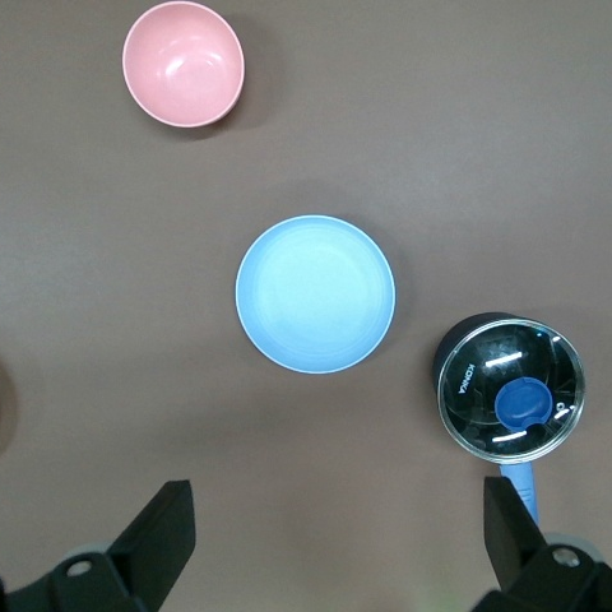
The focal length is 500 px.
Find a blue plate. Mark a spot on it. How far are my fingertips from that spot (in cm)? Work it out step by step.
Where the fingertips would meet: at (339, 487), depth ≈ 16.4 cm
Blue plate: at (315, 293), depth ≈ 63.7 cm
Ahead = object depth - fingertip depth = 63.7 - 16.4 = 47.3 cm
Right of the fingertips ≈ -6.2 cm
Down from the fingertips ≈ -7.8 cm
Straight-line distance = √(ahead² + right² + down²) = √(47.3² + (-6.2)² + (-7.8)²) = 48.3 cm
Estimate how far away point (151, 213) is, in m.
0.626
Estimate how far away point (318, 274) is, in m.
0.634
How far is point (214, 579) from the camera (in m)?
0.681
